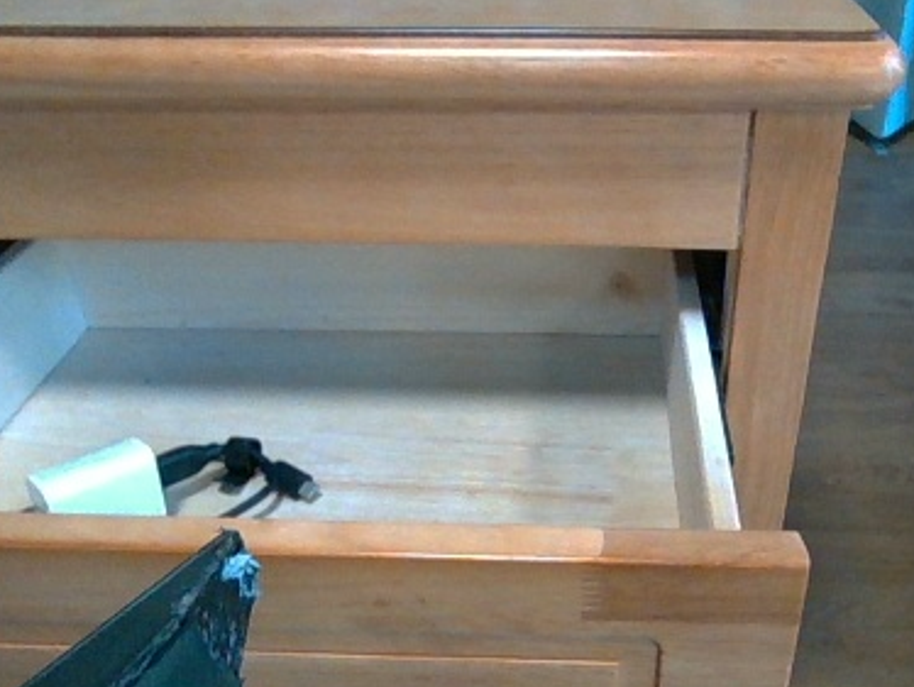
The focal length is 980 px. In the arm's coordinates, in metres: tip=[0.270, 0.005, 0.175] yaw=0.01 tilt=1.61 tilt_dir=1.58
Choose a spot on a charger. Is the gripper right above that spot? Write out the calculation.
Charger: pixel (113, 477)
Spot straight below the gripper: below the picture
Gap right in the picture ≈ -0.194 m
Gap up in the picture ≈ 0.245 m
Picture right, in the arm's axes = (cos(yaw), sin(yaw)) = (cos(0.01), sin(0.01)) = (1.000, 0.010)
Picture up, in the arm's axes = (-sin(yaw), cos(yaw)) = (-0.010, 1.000)
Move = gap right × picture right + gap up × picture up = -0.194 × (1.000, 0.010) + 0.245 × (-0.010, 1.000) = (-0.196, 0.243) m
Target = tip + move = (0.270, 0.005) + (-0.196, 0.243) = (0.074, 0.248) m
Distance to move = √((-0.196)² + 0.243²) = 0.312 m
Lined up (within 0.02 m)? 0.312 ≥ 0.02, so no
